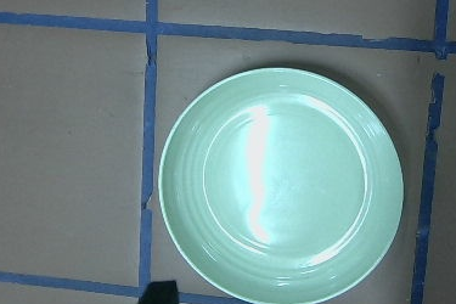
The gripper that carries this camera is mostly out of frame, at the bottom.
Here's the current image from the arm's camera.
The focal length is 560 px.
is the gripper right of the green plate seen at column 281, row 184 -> yes
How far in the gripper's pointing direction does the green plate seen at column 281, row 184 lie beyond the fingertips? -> About 319 millimetres along the axis.
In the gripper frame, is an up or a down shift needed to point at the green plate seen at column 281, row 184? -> Go down.
